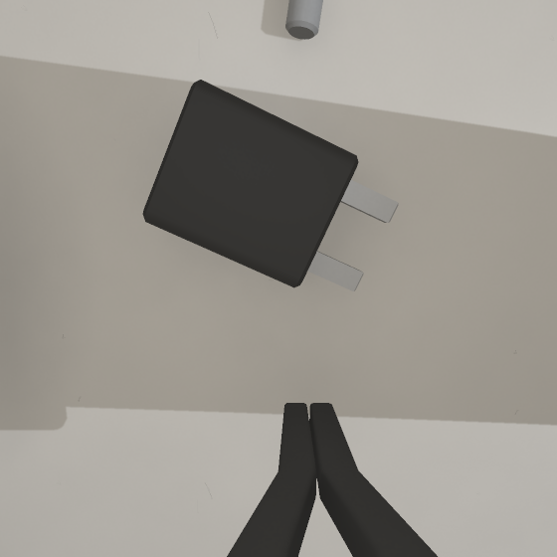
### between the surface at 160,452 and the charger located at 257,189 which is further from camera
surface at 160,452

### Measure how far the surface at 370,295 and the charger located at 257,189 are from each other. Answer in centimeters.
5.3

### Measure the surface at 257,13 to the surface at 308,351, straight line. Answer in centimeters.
10.3

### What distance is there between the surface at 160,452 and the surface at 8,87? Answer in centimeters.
12.5

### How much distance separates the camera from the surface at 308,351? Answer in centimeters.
12.4

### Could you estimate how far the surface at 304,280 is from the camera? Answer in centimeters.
12.0

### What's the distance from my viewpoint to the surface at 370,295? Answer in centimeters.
12.1

